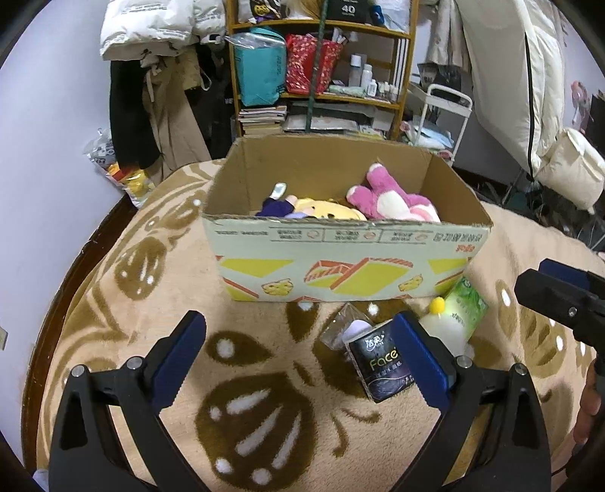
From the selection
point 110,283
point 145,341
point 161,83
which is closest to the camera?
point 145,341

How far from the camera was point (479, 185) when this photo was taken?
110.7cm

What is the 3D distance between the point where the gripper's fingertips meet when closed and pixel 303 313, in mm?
96

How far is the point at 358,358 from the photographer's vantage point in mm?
172

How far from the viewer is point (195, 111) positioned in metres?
0.809

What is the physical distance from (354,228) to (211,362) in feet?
0.557

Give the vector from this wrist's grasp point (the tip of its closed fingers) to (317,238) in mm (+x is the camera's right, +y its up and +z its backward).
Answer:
(12, 40, -25)

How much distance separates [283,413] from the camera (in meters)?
0.162

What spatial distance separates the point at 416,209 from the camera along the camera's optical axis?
0.237 meters

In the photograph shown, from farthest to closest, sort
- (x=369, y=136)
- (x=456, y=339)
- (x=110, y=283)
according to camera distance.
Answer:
(x=369, y=136) > (x=110, y=283) > (x=456, y=339)

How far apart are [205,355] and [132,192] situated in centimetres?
98.7

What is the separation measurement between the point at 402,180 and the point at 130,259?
37.7 centimetres

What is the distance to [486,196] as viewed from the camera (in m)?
0.978

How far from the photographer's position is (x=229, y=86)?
2.677 ft

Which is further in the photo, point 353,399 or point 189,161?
point 189,161

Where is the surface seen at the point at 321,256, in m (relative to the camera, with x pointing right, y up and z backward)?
(0.016, -0.007, -0.170)

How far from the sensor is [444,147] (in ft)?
2.334

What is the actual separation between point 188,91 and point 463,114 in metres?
1.057

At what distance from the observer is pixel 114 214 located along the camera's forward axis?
87.8cm

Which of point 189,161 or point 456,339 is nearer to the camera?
point 456,339

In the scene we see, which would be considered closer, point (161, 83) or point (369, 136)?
point (161, 83)

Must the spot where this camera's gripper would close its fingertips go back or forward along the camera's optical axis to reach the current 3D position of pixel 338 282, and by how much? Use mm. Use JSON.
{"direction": "forward", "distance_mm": 67}

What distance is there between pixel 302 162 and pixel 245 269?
0.488 ft

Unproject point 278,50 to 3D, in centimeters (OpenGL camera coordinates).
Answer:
(-7.3, 69.4, -60.4)

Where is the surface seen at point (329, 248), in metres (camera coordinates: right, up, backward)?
(0.021, -0.001, -0.163)

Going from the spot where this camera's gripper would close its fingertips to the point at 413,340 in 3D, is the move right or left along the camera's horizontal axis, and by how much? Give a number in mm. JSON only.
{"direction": "right", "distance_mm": 48}

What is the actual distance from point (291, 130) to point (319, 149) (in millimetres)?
751
